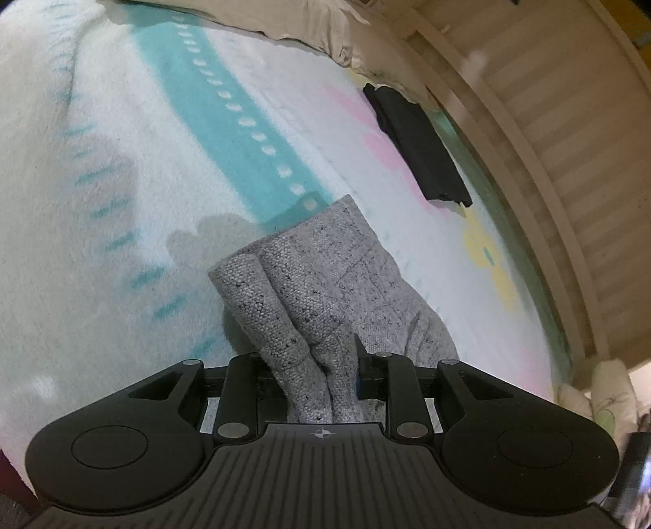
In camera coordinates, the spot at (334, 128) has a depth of 35 cm.
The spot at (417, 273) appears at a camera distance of 32 cm.
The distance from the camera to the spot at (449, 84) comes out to 98 cm.
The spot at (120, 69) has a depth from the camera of 16 cm.
